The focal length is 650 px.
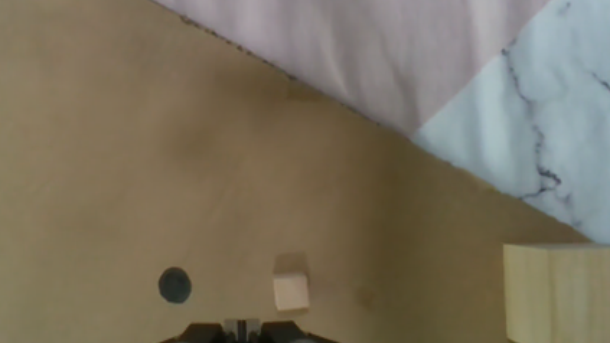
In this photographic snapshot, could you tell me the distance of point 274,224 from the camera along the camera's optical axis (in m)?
0.423

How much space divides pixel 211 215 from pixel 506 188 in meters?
0.197

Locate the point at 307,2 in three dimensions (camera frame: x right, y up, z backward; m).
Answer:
(0.002, 0.114, -0.437)

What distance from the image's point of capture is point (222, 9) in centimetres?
43.0

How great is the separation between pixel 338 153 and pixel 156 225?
0.418 feet

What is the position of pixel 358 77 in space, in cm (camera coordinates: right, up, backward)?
(3.6, 6.3, -43.9)

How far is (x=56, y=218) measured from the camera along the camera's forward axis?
41.0 cm

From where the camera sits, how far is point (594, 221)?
45.2 cm

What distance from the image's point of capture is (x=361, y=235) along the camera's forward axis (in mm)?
429

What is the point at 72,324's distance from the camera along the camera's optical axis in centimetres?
40.8

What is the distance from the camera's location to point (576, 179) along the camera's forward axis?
45.2 centimetres

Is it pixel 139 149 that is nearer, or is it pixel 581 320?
pixel 581 320

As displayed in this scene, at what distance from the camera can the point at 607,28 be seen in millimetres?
459

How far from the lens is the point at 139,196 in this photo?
0.415 m

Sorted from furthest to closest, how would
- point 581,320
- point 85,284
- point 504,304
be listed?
point 504,304 > point 85,284 > point 581,320

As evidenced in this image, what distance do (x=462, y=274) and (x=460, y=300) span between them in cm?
1.7

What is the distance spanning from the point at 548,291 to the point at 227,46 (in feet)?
0.799

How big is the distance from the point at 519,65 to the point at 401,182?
114 mm

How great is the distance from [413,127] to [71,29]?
23.5 cm

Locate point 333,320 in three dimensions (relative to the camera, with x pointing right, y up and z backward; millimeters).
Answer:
(18, -95, -423)

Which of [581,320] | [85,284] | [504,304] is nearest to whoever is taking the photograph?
[581,320]

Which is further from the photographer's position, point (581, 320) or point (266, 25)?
point (266, 25)

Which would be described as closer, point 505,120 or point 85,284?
point 85,284
